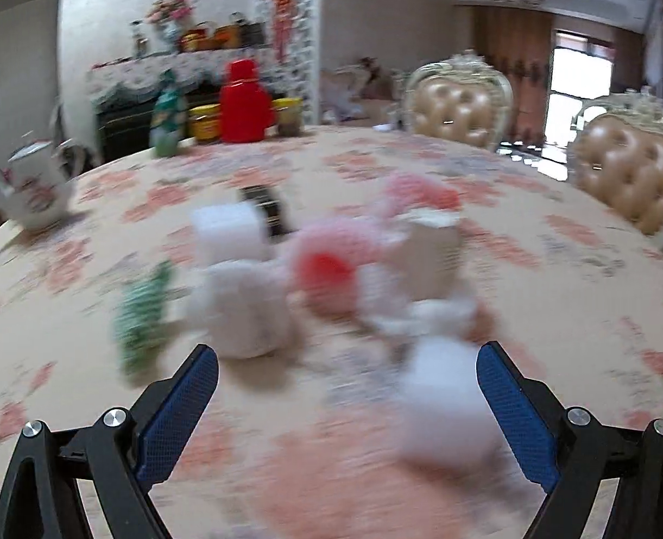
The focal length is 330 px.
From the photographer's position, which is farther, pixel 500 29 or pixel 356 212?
pixel 500 29

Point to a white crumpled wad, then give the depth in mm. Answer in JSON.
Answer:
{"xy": [444, 403], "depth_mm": 132}

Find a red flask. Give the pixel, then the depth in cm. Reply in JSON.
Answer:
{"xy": [245, 102], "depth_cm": 79.1}

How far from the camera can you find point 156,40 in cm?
192.7

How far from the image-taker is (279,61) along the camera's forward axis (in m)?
2.416

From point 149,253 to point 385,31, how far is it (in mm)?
4485

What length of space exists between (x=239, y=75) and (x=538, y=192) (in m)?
0.787

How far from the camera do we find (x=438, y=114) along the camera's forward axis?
131.9cm

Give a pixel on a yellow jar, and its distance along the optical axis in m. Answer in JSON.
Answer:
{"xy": [205, 121], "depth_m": 0.822}

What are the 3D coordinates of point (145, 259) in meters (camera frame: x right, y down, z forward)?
(-0.212, -0.009, 0.340)

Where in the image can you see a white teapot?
[35, 186]

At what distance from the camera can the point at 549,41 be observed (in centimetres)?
345.0

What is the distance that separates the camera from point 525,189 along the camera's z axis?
1.888 ft

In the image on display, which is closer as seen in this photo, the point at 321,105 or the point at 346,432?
the point at 346,432

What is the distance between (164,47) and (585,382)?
301.2cm

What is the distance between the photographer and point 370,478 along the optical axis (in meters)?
0.154

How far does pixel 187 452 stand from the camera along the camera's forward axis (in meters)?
0.161

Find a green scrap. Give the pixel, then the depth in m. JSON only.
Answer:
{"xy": [143, 319], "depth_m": 0.215}

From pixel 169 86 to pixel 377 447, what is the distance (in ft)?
2.936

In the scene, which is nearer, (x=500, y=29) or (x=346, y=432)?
(x=346, y=432)

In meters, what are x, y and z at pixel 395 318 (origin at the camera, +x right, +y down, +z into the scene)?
(0.044, 0.034, 0.229)

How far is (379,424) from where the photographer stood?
0.184m

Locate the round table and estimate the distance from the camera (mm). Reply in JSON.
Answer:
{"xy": [563, 279], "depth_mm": 310}
